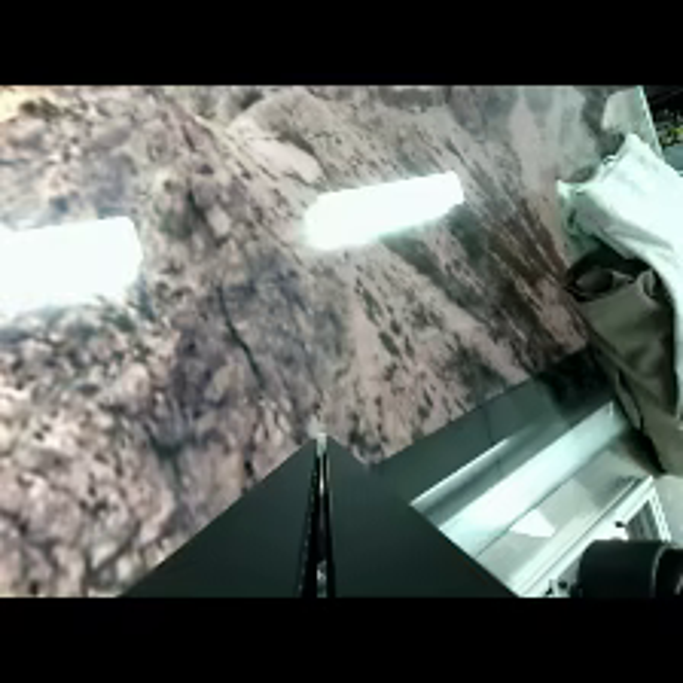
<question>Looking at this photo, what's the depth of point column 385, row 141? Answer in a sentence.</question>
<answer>Point column 385, row 141 appears at a camera distance of 61.4 centimeters.</answer>
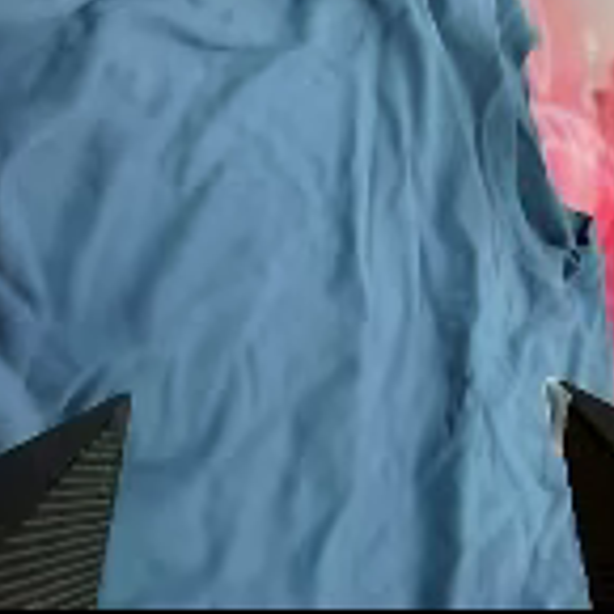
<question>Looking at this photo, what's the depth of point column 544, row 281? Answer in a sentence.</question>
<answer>Point column 544, row 281 appears at a camera distance of 66.0 centimeters.</answer>
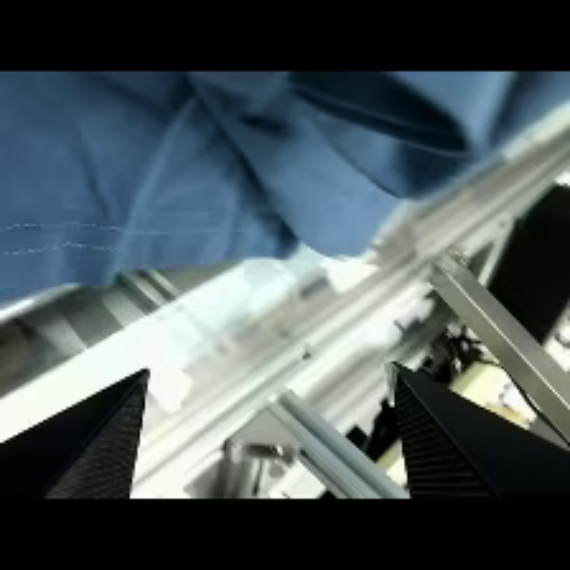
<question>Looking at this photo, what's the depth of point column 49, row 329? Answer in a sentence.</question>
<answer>Point column 49, row 329 appears at a camera distance of 20.7 centimeters.</answer>
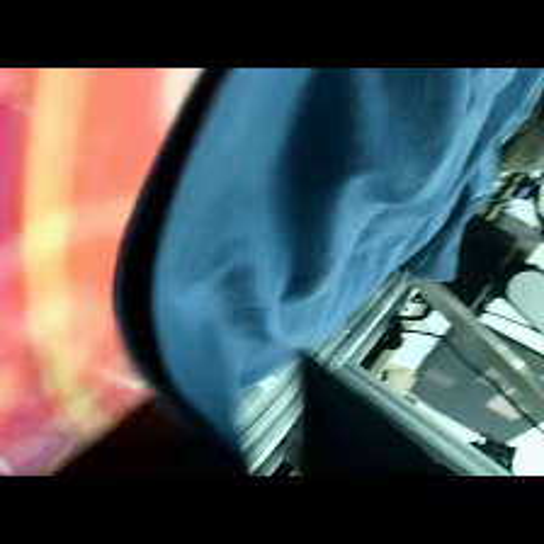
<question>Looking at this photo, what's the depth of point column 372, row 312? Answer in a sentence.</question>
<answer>Point column 372, row 312 appears at a camera distance of 54.3 centimeters.</answer>
